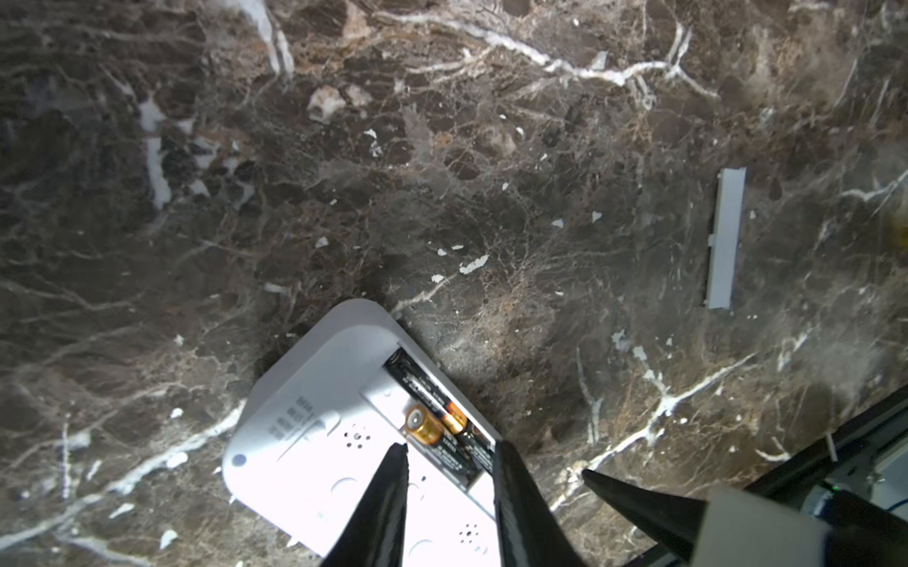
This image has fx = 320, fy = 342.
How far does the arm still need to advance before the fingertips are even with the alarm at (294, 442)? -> 0.013 m
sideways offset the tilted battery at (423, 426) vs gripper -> left 0.008 m
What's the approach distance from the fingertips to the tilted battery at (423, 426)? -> 0.023 m
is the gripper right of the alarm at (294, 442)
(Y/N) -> Y
